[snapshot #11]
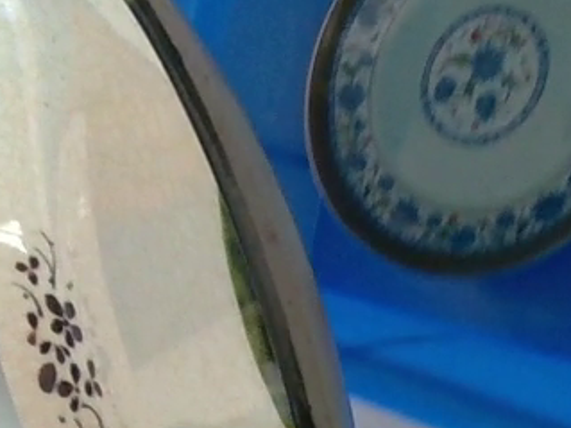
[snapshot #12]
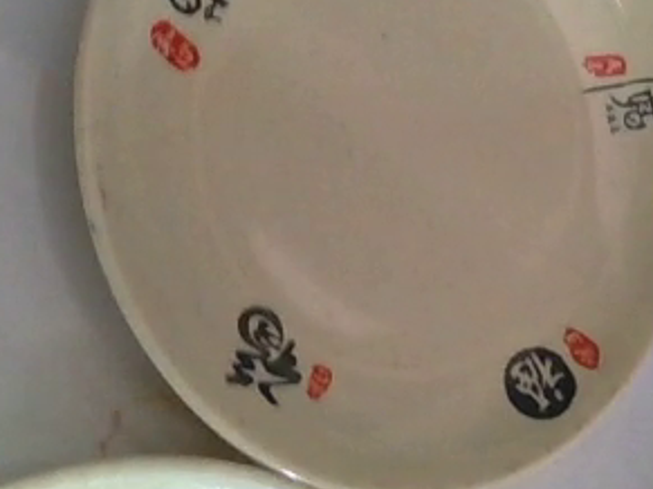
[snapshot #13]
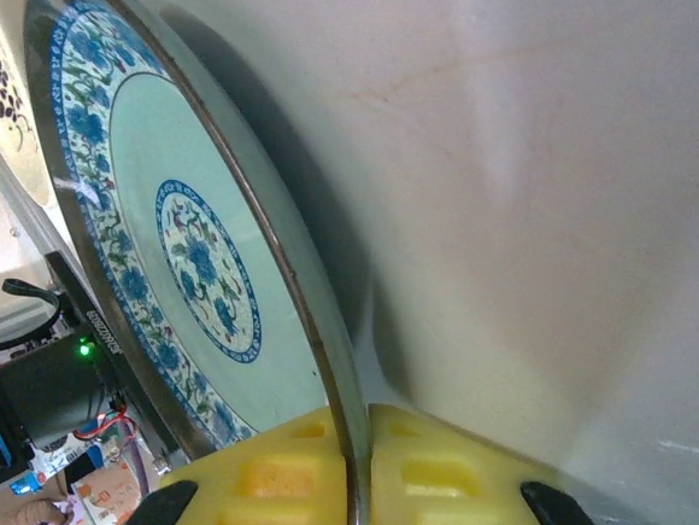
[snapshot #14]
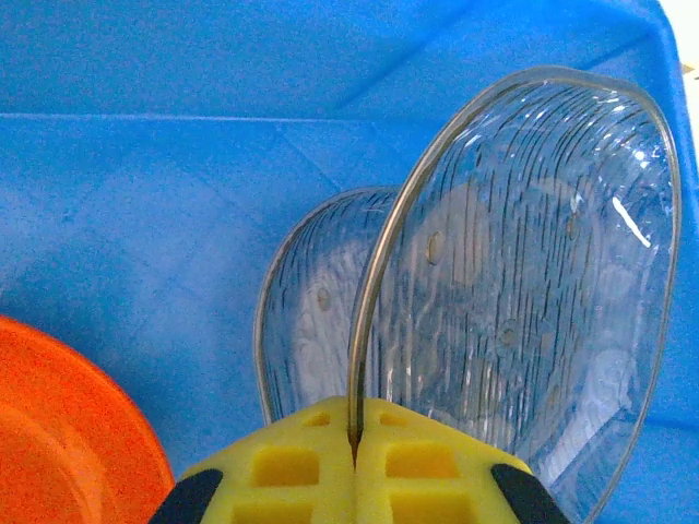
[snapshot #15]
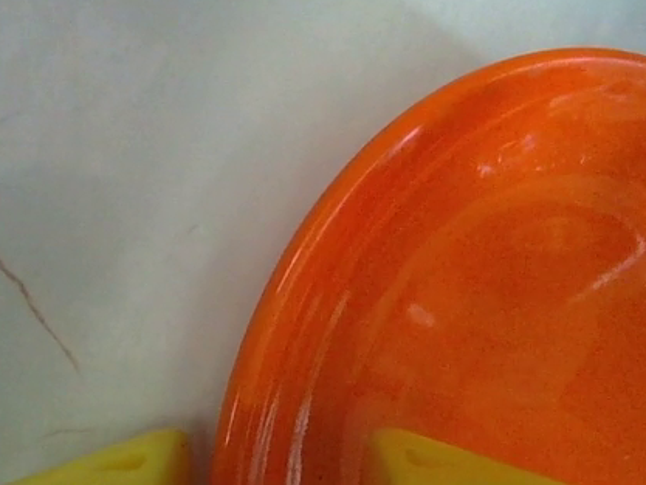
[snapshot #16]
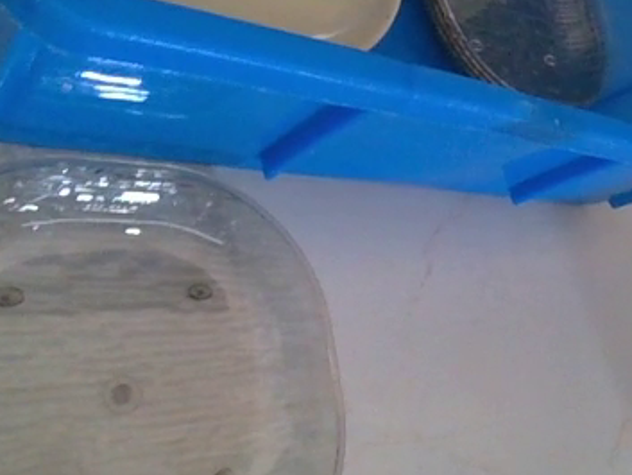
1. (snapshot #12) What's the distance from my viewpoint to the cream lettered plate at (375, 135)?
190 millimetres
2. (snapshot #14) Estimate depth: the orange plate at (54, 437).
113 millimetres
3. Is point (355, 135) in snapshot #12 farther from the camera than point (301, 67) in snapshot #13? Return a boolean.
True
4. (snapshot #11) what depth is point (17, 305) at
182 millimetres
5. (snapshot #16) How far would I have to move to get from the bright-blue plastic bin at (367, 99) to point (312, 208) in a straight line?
101 millimetres
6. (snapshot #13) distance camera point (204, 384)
170 millimetres
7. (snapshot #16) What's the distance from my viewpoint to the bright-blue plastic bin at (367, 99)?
203 millimetres
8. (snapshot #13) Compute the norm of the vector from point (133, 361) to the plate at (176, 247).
80 millimetres
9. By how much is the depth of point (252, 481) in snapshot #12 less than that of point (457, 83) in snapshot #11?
113 millimetres
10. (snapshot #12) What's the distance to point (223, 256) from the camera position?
172 millimetres
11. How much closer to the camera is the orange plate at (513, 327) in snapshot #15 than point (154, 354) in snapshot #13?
71 millimetres
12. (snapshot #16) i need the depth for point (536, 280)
373 millimetres
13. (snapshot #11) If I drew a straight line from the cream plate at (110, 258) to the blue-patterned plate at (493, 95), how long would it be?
164 millimetres
